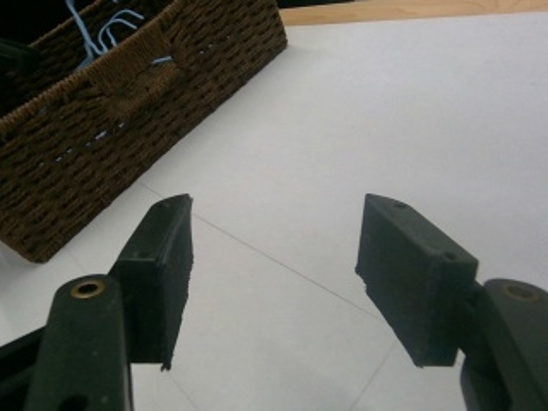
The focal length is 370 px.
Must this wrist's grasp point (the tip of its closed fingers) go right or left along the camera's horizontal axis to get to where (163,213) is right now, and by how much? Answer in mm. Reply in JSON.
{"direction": "left", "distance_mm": 27}

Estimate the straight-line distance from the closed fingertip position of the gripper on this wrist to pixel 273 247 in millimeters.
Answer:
136

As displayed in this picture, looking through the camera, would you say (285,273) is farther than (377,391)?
Yes

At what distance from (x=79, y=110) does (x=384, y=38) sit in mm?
300

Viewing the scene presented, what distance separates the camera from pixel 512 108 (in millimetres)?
258

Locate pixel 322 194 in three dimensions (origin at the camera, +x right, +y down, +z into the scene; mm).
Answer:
(33, -8, 264)

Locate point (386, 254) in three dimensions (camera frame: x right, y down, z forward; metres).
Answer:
(0.027, 0.012, 0.092)

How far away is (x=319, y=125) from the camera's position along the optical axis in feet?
1.050

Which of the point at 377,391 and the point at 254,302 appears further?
the point at 254,302

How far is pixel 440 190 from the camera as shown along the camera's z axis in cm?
23.2

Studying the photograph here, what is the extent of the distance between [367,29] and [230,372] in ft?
1.214

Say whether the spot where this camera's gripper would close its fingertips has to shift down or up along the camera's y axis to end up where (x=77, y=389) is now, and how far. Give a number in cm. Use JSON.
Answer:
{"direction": "down", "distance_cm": 1.8}

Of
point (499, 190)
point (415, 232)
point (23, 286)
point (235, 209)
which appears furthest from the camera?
point (23, 286)

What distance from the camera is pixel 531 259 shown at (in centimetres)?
18.7

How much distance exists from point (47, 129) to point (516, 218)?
0.332 metres

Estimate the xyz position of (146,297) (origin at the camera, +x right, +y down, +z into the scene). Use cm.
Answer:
(-2.6, 1.8, 7.3)

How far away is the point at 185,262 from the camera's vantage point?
0.305ft

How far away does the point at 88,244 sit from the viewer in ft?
1.058

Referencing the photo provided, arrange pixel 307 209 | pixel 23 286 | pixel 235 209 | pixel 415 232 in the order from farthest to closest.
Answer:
pixel 23 286
pixel 235 209
pixel 307 209
pixel 415 232

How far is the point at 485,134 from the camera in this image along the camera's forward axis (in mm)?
251

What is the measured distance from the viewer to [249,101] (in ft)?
1.284

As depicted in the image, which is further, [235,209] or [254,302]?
[235,209]

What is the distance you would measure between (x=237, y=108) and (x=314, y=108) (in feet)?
0.304

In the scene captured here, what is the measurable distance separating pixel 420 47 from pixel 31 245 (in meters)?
0.392

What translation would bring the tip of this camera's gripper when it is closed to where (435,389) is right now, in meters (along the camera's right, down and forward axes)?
(0.069, 0.072, 0.050)

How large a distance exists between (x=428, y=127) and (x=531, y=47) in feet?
0.347

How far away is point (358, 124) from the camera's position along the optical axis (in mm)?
303
